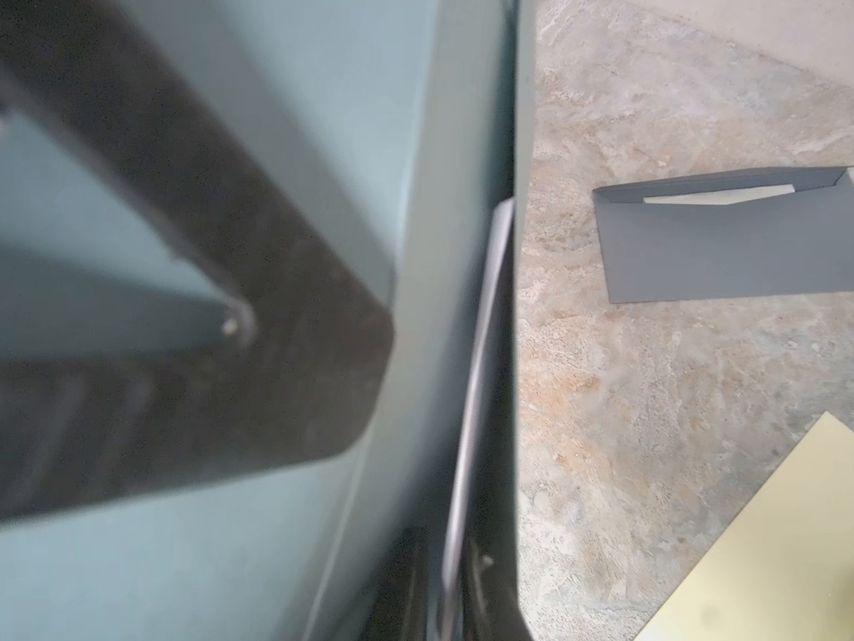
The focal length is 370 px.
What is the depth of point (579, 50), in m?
0.42
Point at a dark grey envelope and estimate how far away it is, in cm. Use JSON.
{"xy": [783, 244], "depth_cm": 32.6}
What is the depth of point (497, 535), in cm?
8.4
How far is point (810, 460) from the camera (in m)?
0.27
